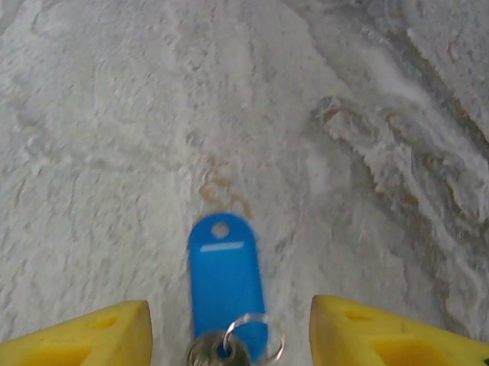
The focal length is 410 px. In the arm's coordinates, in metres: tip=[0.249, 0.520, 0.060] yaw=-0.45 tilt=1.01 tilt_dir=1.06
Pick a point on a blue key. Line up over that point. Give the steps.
Blue key: pixel (225, 268)
Where the gripper would land: (221, 340)
Offset right in the image: about 0.001 m
Offset up in the image: about 0.021 m
Image right, in the arm's axes = (cos(yaw), sin(yaw)) = (cos(-0.45), sin(-0.45)) = (0.900, -0.435)
Image up, in the arm's axes = (-sin(yaw), cos(yaw)) = (0.435, 0.900)
Move = offset right * image right + offset up * image up = 0.001 * (0.900, -0.435) + 0.021 * (0.435, 0.900) = (0.010, 0.018) m
New position = tip + move = (0.249, 0.520) + (0.010, 0.018) = (0.259, 0.538) m
Distance to move = sqrt(0.010^2 + 0.018^2) = 0.021 m
Lined up to begin with (within 0.02 m)? 0.021 >= 0.02, so no
